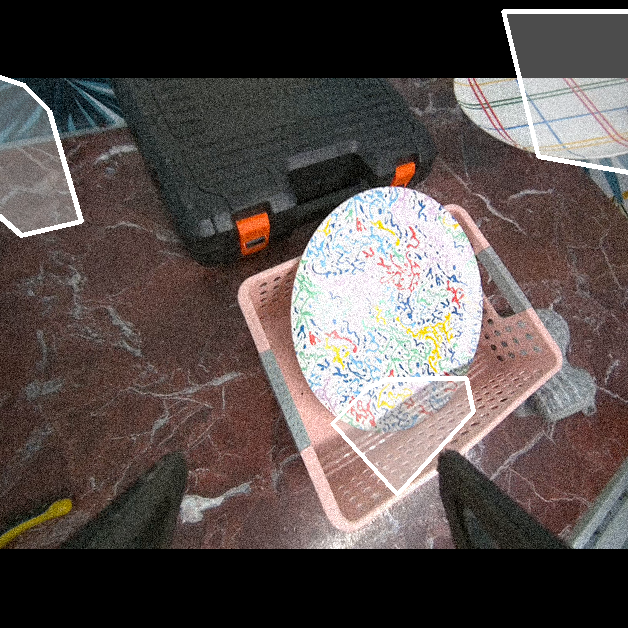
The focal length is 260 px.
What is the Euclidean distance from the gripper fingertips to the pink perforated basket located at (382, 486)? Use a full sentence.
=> Distance from the claw tips to the pink perforated basket located at (382, 486) is estimated at 17.3cm.
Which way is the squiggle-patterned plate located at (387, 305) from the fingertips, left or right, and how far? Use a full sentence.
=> To be in line with the squiggle-patterned plate located at (387, 305), the fingertips should slide 8.8cm right.
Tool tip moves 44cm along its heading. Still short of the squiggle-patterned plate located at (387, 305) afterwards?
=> no
